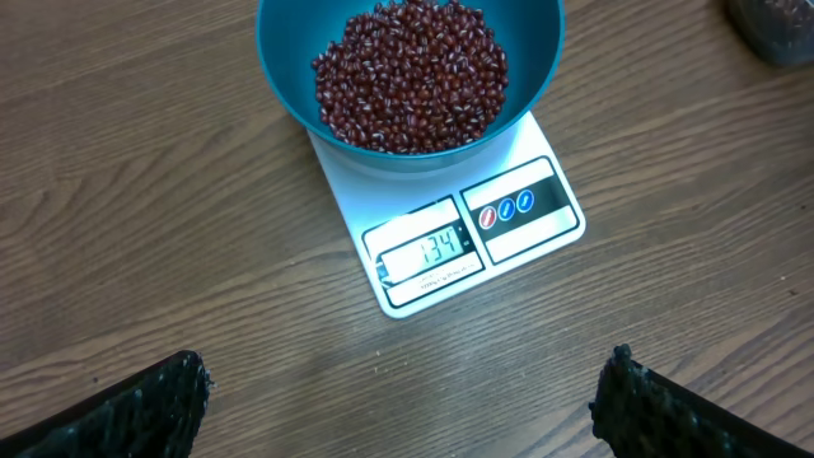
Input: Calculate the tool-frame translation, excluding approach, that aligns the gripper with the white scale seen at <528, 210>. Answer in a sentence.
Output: To line the gripper up with the white scale seen at <528, 210> in its own frame, it should move 3.2 inches right and 1.6 inches down.
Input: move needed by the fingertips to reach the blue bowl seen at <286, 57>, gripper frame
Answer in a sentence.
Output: The blue bowl seen at <286, 57> is 2.9 inches left, 2.2 inches up and 7.7 inches forward.
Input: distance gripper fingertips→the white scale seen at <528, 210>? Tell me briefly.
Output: Roughly 8.3 inches.
